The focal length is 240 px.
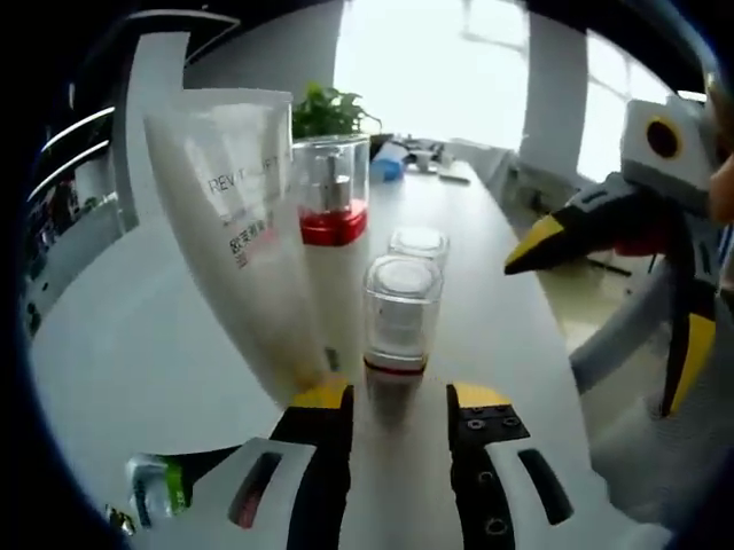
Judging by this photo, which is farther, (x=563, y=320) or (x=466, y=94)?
(x=466, y=94)

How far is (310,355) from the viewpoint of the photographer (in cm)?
10.5

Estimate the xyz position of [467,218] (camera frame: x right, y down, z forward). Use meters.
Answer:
(0.167, -0.139, 0.501)

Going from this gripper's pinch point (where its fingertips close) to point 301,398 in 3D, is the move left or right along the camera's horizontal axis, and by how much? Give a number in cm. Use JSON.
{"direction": "left", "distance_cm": 3.6}

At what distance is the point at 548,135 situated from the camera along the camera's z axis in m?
1.50

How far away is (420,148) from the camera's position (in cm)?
117.9

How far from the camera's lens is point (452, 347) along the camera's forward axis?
21.3 cm

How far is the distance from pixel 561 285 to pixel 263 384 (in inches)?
84.08

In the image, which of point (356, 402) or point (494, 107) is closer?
point (356, 402)

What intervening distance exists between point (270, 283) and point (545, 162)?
235.2 centimetres

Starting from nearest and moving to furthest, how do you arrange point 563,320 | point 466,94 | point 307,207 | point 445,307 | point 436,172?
point 307,207 → point 445,307 → point 436,172 → point 563,320 → point 466,94

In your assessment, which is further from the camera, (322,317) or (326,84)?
(326,84)

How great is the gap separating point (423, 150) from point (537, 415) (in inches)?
50.58

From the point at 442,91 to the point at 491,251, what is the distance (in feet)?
6.40

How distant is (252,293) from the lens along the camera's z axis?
0.212 ft

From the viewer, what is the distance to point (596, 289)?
1647 millimetres

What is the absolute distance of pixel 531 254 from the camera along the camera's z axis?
129 millimetres

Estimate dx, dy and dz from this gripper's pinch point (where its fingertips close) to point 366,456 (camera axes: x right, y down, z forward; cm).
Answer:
(-1.4, 6.5, 0.6)

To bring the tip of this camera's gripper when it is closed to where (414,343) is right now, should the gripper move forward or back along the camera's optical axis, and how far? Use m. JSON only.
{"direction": "back", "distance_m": 0.033}

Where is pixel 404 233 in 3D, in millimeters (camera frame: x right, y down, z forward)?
(7, -24, 120)

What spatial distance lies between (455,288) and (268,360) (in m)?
0.24

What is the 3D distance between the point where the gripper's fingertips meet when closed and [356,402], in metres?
0.06

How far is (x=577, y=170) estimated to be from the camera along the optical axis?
157.9cm

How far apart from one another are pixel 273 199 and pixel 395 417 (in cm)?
15.7

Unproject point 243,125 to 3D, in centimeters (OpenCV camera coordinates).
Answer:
(-4.2, -4.4, 4.9)

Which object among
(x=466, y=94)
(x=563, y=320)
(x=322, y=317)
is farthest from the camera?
(x=466, y=94)

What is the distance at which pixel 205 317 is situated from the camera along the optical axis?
8.45 inches
